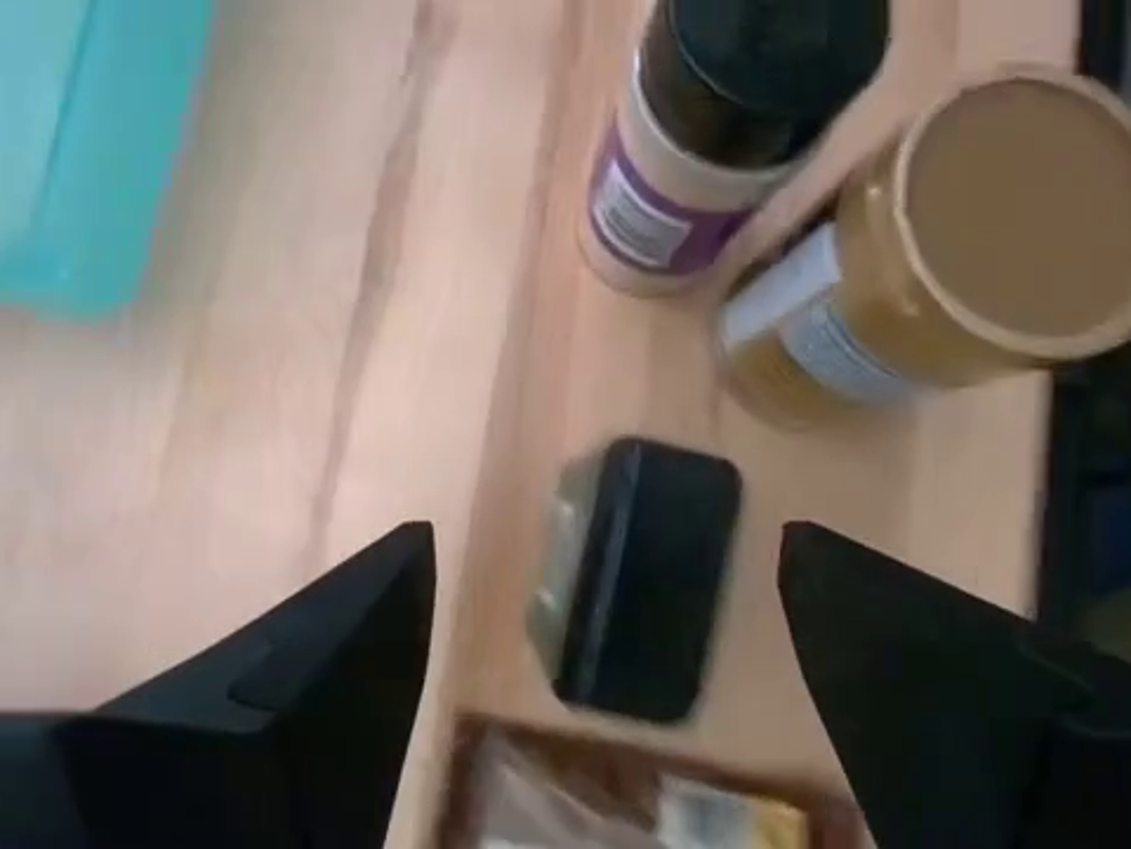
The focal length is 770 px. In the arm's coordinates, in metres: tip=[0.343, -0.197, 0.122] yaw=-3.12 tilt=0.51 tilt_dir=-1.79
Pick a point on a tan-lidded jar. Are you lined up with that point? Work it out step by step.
Tan-lidded jar: at (974, 237)
Spot straight below the gripper: (512, 556)
Error right in the image: about 0.074 m
Error up in the image: about 0.059 m
Image right, in the arm's axes = (cos(yaw), sin(yaw)) = (cos(-3.12), sin(-3.12)) = (-1.000, -0.022)
Image up, in the arm's axes = (-sin(yaw), cos(yaw)) = (0.022, -1.000)
Move = error right * image right + error up * image up = 0.074 * (-1.000, -0.022) + 0.059 * (0.022, -1.000) = (-0.073, -0.061) m
New position = tip + move = (0.343, -0.197) + (-0.073, -0.061) = (0.270, -0.258) m
Distance to move = sqrt((-0.073)^2 + (-0.061)^2) = 0.095 m
Lined up (within 0.02 m)? 0.095 >= 0.02, so no
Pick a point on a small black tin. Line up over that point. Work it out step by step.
Small black tin: at (642, 578)
Spot straight below the gripper: (512, 556)
Error right in the image: about 0.018 m
Error up in the image: about -0.003 m
Image right, in the arm's axes = (cos(yaw), sin(yaw)) = (cos(-3.12), sin(-3.12)) = (-1.000, -0.022)
Image up, in the arm's axes = (-sin(yaw), cos(yaw)) = (0.022, -1.000)
Move = error right * image right + error up * image up = 0.018 * (-1.000, -0.022) + (-0.003) * (0.022, -1.000) = (-0.018, 0.003) m
New position = tip + move = (0.343, -0.197) + (-0.018, 0.003) = (0.325, -0.194) m
Distance to move = sqrt((-0.018)^2 + 0.003^2) = 0.018 m
Lined up already (within 0.02 m)? 0.018 < 0.02, so yes
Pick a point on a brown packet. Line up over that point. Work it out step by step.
Brown packet: at (623, 812)
Spot straight below the gripper: (512, 556)
Error right in the image: about 0.031 m
Error up in the image: about -0.074 m
Image right, in the arm's axes = (cos(yaw), sin(yaw)) = (cos(-3.12), sin(-3.12)) = (-1.000, -0.022)
Image up, in the arm's axes = (-sin(yaw), cos(yaw)) = (0.022, -1.000)
Move = error right * image right + error up * image up = 0.031 * (-1.000, -0.022) + (-0.074) * (0.022, -1.000) = (-0.033, 0.073) m
New position = tip + move = (0.343, -0.197) + (-0.033, 0.073) = (0.310, -0.124) m
Distance to move = sqrt((-0.033)^2 + 0.073^2) = 0.080 m
Lined up already (within 0.02 m)? 0.080 >= 0.02, so no
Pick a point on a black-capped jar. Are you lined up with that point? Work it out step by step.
Black-capped jar: at (717, 107)
Spot straight below the gripper: (512, 556)
Error right in the image: about 0.027 m
Error up in the image: about 0.084 m
Image right, in the arm's axes = (cos(yaw), sin(yaw)) = (cos(-3.12), sin(-3.12)) = (-1.000, -0.022)
Image up, in the arm's axes = (-sin(yaw), cos(yaw)) = (0.022, -1.000)
Move = error right * image right + error up * image up = 0.027 * (-1.000, -0.022) + 0.084 * (0.022, -1.000) = (-0.025, -0.085) m
New position = tip + move = (0.343, -0.197) + (-0.025, -0.085) = (0.318, -0.282) m
Distance to move = sqrt((-0.025)^2 + (-0.085)^2) = 0.089 m
Lined up (within 0.02 m)? 0.089 >= 0.02, so no
